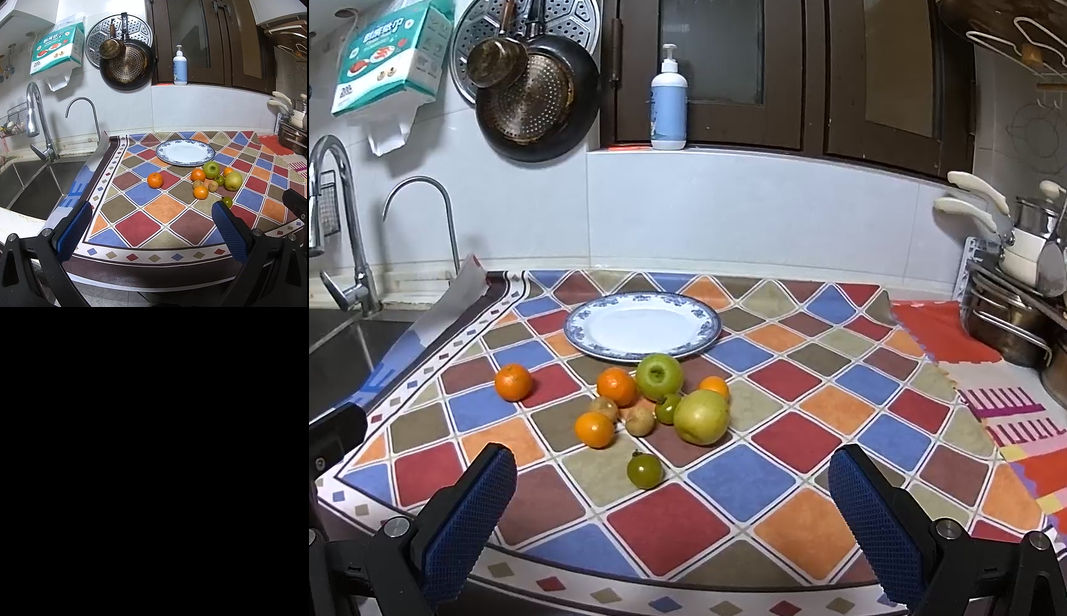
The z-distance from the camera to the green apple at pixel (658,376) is 38 cm.
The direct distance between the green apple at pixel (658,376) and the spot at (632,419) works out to 6 cm.
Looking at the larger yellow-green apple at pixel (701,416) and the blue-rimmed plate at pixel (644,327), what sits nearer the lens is the larger yellow-green apple.
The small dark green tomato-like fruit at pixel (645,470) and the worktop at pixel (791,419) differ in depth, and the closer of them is the small dark green tomato-like fruit.
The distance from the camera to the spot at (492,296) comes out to 64 cm.
